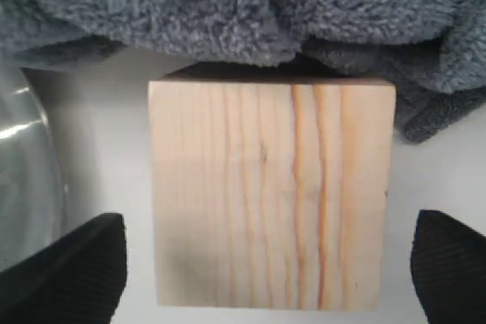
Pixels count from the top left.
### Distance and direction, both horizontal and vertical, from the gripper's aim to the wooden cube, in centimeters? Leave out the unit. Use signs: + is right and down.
(0.0, -0.8)

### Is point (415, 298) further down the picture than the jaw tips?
yes

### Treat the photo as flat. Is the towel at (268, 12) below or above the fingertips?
above

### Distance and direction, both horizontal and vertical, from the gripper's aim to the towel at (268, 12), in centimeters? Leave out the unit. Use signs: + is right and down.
(-0.1, -6.6)

